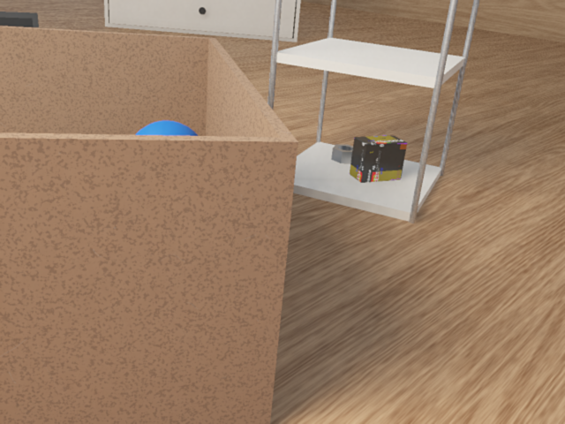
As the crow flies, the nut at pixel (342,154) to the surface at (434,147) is 0.269 metres.
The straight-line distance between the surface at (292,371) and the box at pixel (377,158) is 0.458 metres.
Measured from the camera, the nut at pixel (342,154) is 0.948 metres away.
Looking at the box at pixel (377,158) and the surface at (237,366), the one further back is the box at pixel (377,158).
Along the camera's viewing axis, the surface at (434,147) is 1.129 metres out.
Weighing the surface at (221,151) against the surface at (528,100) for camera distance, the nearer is the surface at (221,151).
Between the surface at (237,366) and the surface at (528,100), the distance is 1.492 metres.
